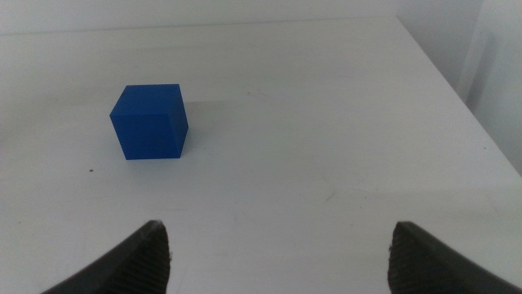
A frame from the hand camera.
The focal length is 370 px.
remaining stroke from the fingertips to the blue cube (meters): 0.207
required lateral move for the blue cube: left
